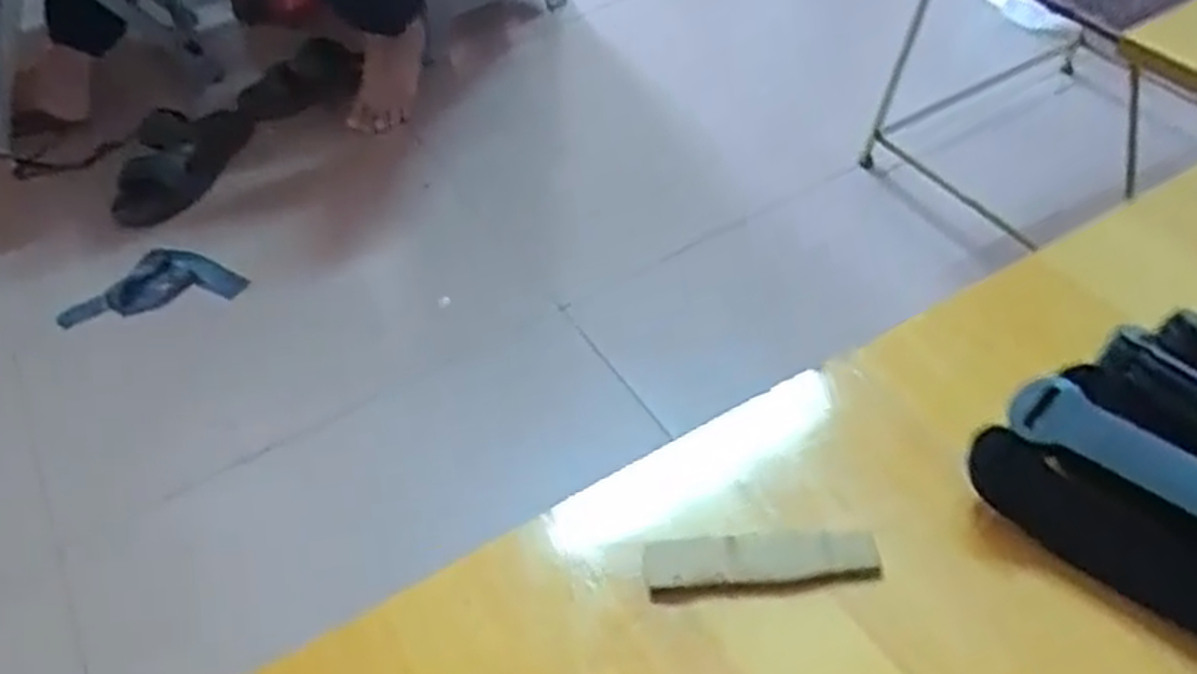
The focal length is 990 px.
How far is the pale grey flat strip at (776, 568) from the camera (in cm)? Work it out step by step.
Endpoints: (641, 570), (878, 552)
Actual span ≈ 9.0 cm
Span in pixels = sqrt((878 - 641)^2 + (570 - 552)^2) = 238 px
Depth = focal length * actual span / span in pixels = 990 * 9.0 / 238 = 37.4 cm
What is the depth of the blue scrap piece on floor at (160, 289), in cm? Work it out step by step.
Endpoints: (56, 318), (248, 282)
Actual span ≈ 26.0 cm
Span in pixels = sqrt((248 - 56)^2 + (318 - 282)^2) = 195 px
Depth = focal length * actual span / span in pixels = 990 * 26.0 / 195 = 132.0 cm
